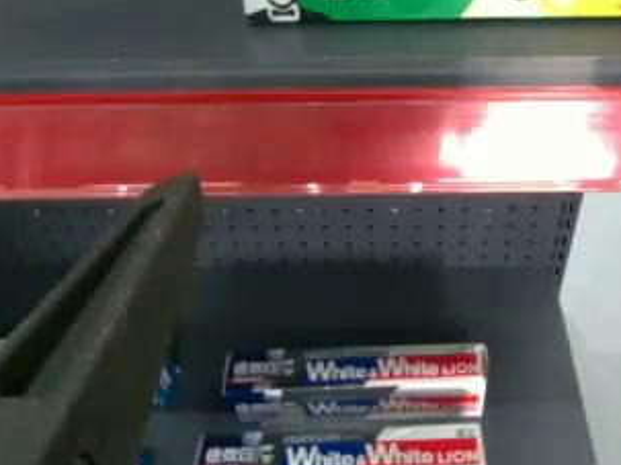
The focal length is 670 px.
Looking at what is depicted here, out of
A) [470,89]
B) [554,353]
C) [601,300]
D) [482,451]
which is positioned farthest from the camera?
[601,300]

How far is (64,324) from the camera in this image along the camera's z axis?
0.09 metres

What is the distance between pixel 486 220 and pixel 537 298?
0.322 ft

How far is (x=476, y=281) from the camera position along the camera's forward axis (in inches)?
27.62

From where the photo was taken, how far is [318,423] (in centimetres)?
57.9

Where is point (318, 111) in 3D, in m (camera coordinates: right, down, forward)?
(0.004, -0.046, 0.258)

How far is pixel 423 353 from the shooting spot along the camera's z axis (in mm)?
591

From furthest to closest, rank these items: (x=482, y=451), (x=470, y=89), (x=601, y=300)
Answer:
(x=601, y=300), (x=482, y=451), (x=470, y=89)

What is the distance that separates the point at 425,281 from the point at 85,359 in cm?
64.5

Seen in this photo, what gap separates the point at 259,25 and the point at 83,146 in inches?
3.43

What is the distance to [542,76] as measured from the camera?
249 mm

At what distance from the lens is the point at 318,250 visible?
2.457ft

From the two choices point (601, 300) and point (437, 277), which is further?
point (601, 300)

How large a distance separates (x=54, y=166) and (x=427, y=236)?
497 millimetres

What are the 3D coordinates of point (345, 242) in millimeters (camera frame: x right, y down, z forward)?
(40, 12, 738)

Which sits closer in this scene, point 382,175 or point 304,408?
point 382,175

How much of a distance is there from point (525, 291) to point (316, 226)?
0.23 meters

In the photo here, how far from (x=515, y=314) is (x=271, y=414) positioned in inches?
10.39

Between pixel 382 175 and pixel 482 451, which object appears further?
pixel 482 451

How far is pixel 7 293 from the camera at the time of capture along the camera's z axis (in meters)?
0.77

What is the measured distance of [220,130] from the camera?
0.26 meters

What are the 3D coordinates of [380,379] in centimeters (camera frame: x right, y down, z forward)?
(6.2, 13.0, 58.7)

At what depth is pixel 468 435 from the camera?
538 millimetres
